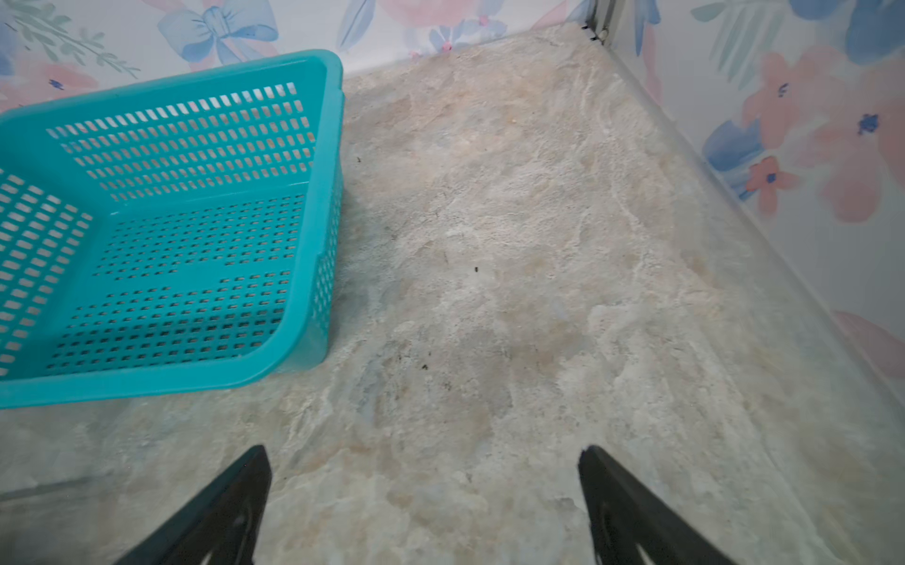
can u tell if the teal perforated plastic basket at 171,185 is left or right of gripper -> left
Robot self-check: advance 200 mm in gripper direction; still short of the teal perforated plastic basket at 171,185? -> yes
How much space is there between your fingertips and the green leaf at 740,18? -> approximately 0.426 m
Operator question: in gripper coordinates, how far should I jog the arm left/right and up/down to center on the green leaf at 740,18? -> 0.268 m to the right / 0.158 m up
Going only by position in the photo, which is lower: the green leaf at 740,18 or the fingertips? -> the fingertips
